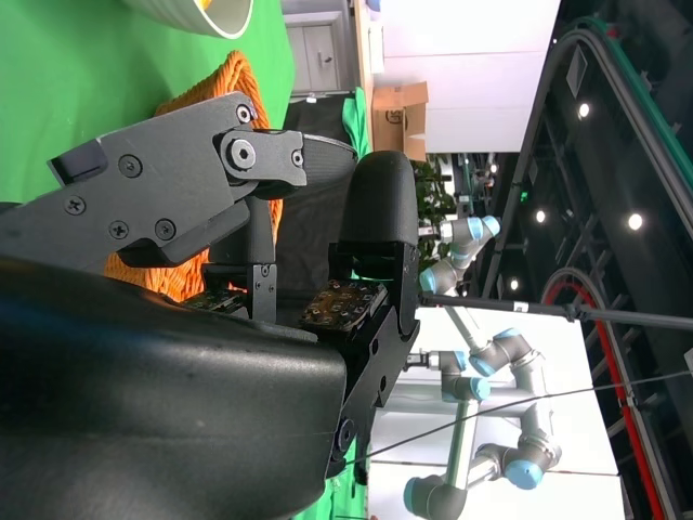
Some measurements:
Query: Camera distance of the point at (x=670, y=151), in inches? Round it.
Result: 82 in
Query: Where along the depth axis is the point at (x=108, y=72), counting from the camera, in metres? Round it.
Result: 0.32 m
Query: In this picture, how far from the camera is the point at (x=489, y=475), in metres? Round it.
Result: 1.24 m
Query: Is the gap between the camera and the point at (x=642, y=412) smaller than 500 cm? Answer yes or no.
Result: yes
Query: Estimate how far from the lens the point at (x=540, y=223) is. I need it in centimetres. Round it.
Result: 356 cm
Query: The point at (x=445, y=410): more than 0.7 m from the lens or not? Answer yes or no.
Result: yes
